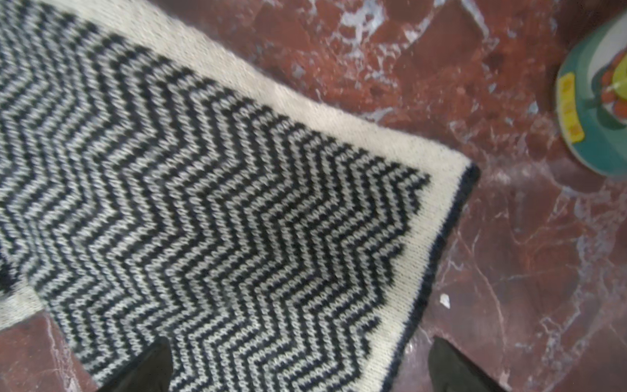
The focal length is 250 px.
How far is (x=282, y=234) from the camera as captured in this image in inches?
5.59

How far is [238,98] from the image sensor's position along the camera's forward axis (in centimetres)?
12.9

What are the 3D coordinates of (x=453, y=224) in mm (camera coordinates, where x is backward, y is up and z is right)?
(-148, -15, 78)

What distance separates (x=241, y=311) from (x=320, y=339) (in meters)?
0.048

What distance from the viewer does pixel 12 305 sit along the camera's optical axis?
0.488 feet

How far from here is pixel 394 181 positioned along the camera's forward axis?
0.149m

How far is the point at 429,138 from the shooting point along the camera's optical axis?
0.494 feet

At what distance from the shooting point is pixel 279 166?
0.139 m

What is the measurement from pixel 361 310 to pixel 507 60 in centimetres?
15.4

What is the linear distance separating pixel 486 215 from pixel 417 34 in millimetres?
104

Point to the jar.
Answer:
(619, 91)

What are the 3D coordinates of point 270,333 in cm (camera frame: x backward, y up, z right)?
(-14.6, -7.5, -2.5)

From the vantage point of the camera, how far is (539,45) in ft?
0.491

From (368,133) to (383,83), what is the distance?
30 mm

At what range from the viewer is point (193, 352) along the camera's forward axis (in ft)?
0.478
